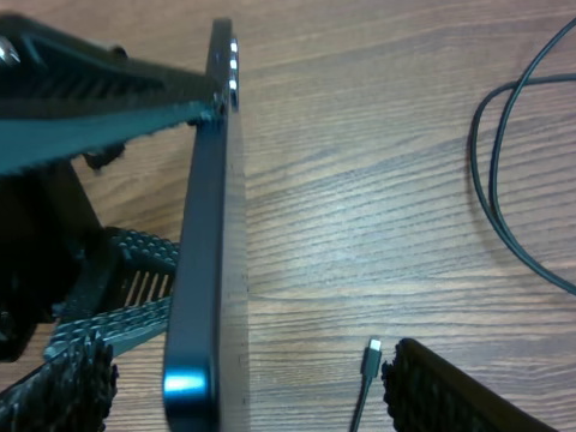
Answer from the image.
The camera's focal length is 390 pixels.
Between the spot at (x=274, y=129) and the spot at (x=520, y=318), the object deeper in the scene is the spot at (x=274, y=129).
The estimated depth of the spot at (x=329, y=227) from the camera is 13.1 in.
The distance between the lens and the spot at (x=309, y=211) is 13.2 in.
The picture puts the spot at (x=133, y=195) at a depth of 13.9 in.
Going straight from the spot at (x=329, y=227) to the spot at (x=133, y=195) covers 7.2 in.
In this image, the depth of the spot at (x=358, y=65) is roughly 14.4 in.
